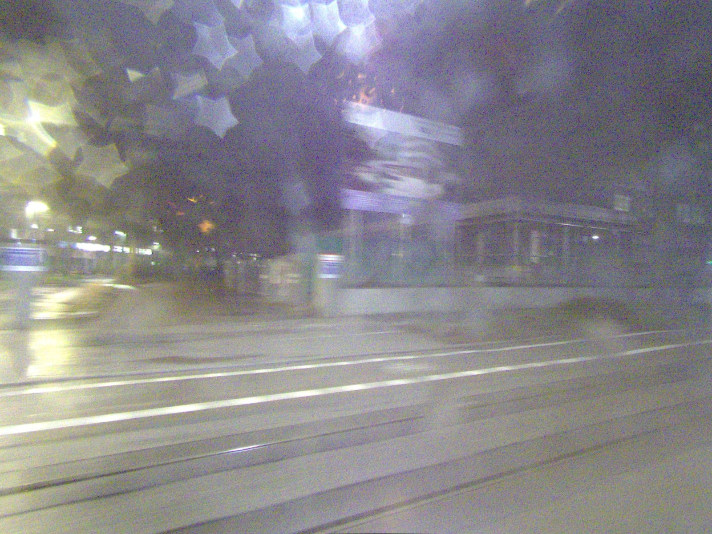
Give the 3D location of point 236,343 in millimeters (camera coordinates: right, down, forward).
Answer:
(-2436, 1514, 9153)

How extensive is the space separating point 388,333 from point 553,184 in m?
23.7

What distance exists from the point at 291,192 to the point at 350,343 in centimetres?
3255

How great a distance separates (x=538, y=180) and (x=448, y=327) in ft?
70.6

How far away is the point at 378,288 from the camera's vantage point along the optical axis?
14618 mm

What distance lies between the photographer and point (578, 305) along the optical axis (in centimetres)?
1277

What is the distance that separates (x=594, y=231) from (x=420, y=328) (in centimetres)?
2898

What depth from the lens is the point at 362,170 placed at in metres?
14.9

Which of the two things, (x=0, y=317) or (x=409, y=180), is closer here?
(x=0, y=317)

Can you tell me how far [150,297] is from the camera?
18737 millimetres

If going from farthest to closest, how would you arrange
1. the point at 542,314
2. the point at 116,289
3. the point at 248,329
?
1. the point at 116,289
2. the point at 542,314
3. the point at 248,329

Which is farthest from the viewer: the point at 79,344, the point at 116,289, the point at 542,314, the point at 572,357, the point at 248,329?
the point at 116,289

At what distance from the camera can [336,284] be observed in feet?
45.5

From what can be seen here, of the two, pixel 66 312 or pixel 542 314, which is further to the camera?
pixel 542 314

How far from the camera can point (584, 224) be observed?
1087 inches

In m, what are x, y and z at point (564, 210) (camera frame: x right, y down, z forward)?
(13.88, -3.58, 28.27)

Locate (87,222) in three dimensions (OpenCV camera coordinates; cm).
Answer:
(-2024, -325, 3458)

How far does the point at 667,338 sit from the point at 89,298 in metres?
17.1

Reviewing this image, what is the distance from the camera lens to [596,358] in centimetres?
772

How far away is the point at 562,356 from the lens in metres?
7.87

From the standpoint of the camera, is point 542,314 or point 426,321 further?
point 542,314

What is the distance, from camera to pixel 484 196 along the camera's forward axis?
1318 inches

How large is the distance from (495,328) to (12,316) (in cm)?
1134
